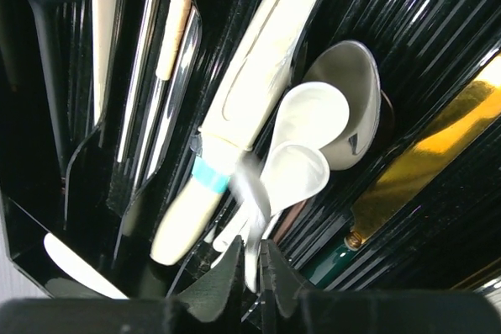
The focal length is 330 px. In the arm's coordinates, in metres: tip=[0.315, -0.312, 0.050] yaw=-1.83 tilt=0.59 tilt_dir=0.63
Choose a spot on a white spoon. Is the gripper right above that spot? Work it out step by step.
White spoon: at (313, 117)
Where the gripper would land: (278, 217)
Offset right in the picture ≈ 0.020 m
Offset up in the picture ≈ 0.058 m
Picture right, in the arm's axes = (cos(yaw), sin(yaw)) = (cos(-1.83), sin(-1.83)) = (-0.256, -0.967)
Picture up, in the arm's axes = (-sin(yaw), cos(yaw)) = (0.967, -0.256)
Move = offset right × picture right + offset up × picture up = 0.020 × (-0.256, -0.967) + 0.058 × (0.967, -0.256) = (0.051, -0.034) m
Goal = tip + move = (0.315, -0.312) + (0.051, -0.034) = (0.366, -0.346) m
Distance to move = √(0.051² + (-0.034)²) = 0.061 m
Lined up (within 0.02 m)? 0.061 ≥ 0.02, so no
